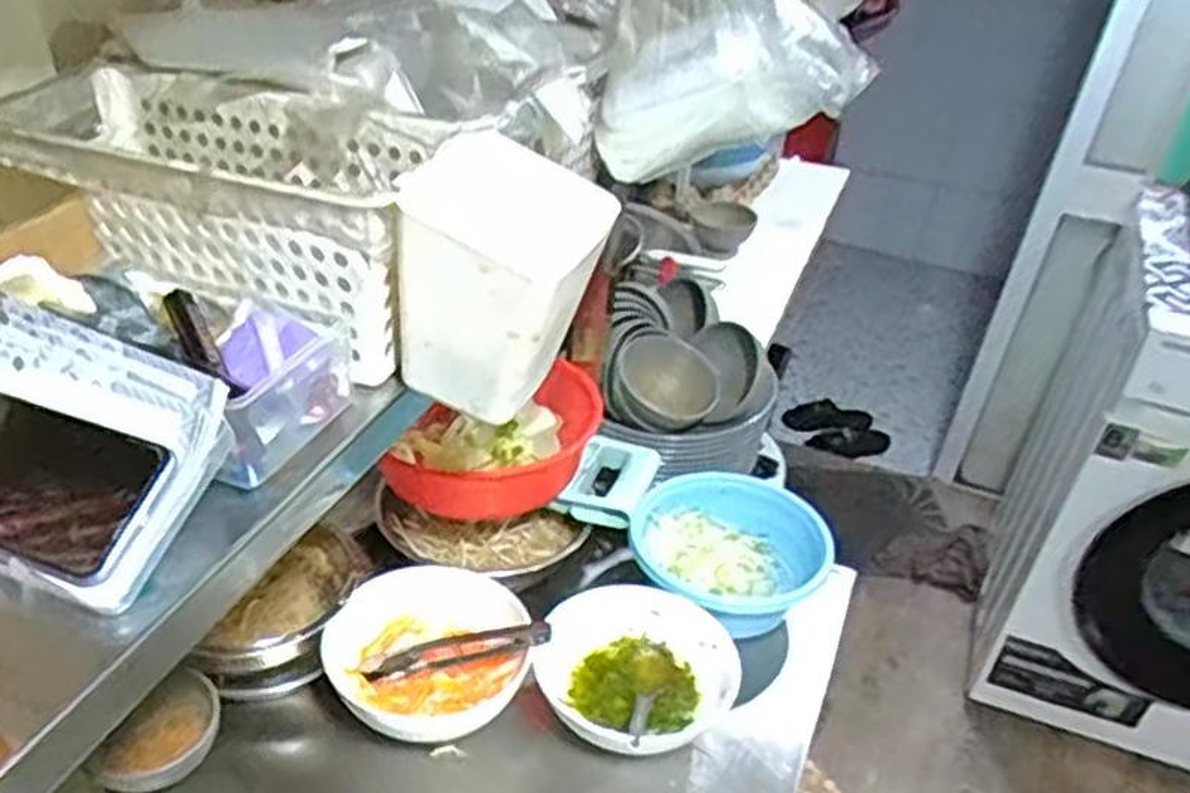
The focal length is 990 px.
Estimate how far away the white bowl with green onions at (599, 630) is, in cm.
88.0
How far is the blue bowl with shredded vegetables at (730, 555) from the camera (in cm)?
98.5
